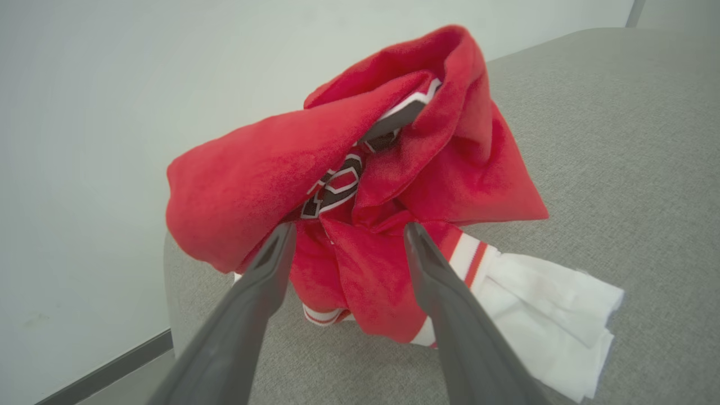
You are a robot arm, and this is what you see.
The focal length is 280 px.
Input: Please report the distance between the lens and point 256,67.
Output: 37.8 centimeters
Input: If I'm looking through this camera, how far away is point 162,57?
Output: 31.9 centimeters
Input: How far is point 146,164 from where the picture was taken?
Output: 37.4 centimeters
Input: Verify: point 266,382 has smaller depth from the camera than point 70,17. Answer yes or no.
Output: Yes
